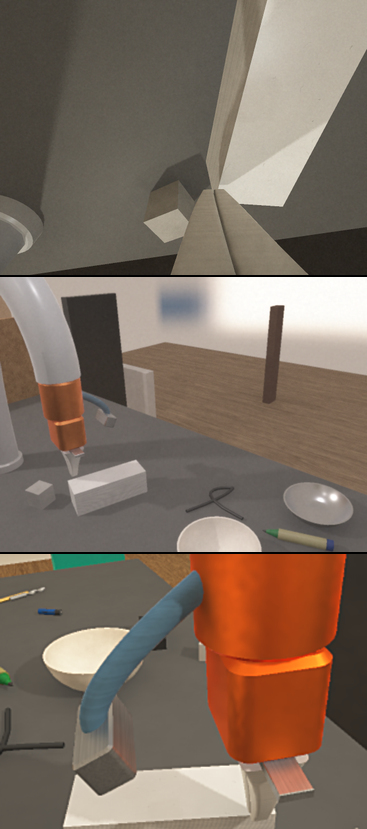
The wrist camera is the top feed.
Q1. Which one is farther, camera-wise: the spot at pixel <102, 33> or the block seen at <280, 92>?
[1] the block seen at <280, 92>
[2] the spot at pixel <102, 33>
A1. 2

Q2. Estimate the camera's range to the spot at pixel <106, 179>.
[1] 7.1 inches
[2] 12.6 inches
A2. 1

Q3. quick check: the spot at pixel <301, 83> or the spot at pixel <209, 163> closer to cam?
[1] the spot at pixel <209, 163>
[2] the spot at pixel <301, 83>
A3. 2

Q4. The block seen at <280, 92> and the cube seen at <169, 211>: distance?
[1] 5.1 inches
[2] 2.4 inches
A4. 1

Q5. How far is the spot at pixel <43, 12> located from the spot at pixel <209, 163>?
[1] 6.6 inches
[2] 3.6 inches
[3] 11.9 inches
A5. 1

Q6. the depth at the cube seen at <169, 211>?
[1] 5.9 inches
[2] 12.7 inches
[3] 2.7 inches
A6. 1

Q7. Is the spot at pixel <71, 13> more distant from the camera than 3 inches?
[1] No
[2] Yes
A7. 2

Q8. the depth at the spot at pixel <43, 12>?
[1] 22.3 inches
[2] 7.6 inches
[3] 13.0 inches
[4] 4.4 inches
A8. 4

